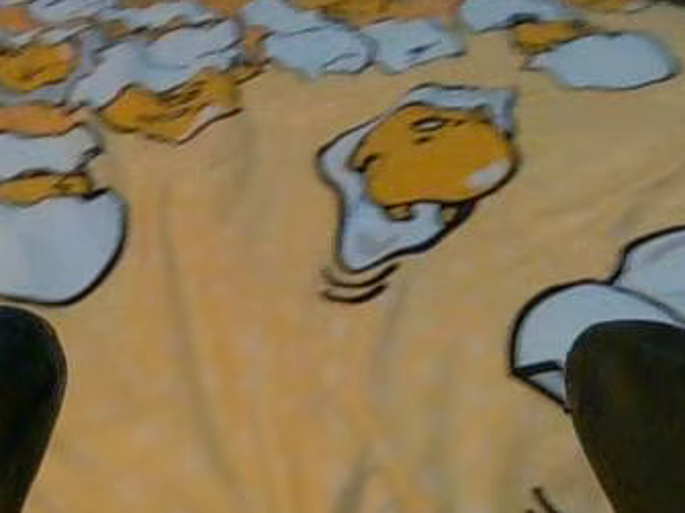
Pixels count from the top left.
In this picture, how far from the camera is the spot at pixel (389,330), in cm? 41.0
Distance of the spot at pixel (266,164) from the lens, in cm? 55.2
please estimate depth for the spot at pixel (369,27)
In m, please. 0.798
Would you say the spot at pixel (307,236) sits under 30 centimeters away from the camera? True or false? false
